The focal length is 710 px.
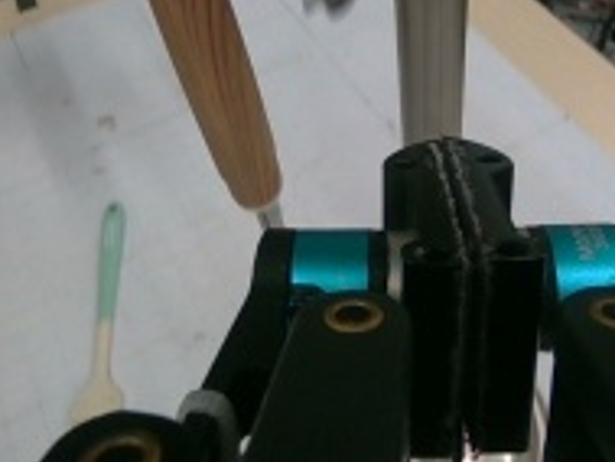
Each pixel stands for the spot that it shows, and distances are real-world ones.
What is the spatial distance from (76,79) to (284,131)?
220mm

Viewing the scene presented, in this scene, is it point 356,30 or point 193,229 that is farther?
point 356,30

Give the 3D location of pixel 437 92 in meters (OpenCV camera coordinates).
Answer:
(0.036, -0.038, 0.188)

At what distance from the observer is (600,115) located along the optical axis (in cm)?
57.1

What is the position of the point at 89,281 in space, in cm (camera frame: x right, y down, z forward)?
(-16.1, 3.7, 54.8)

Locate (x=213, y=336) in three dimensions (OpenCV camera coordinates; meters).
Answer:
(-0.064, 0.073, 0.508)

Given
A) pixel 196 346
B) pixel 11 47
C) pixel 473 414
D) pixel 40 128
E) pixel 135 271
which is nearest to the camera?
pixel 473 414

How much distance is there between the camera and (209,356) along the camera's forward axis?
50.0cm

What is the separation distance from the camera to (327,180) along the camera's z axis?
22.37 inches

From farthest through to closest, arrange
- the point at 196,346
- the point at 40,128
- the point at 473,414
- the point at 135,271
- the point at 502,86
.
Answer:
the point at 40,128 → the point at 502,86 → the point at 135,271 → the point at 196,346 → the point at 473,414

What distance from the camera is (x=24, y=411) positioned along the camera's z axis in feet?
1.636

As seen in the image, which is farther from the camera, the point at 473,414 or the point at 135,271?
the point at 135,271

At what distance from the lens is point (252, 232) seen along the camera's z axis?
1.808ft

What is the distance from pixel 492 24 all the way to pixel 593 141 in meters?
0.170

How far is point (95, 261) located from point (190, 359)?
0.118m

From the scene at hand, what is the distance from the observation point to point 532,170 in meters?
0.544

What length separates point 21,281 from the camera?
55.8cm

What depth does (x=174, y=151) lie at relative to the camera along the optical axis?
608 millimetres

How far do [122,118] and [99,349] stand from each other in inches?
8.80

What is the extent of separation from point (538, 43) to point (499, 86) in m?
0.073

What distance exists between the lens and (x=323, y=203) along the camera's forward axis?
1.827 ft

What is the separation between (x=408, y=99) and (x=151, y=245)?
39.3cm

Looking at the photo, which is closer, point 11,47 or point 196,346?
point 196,346
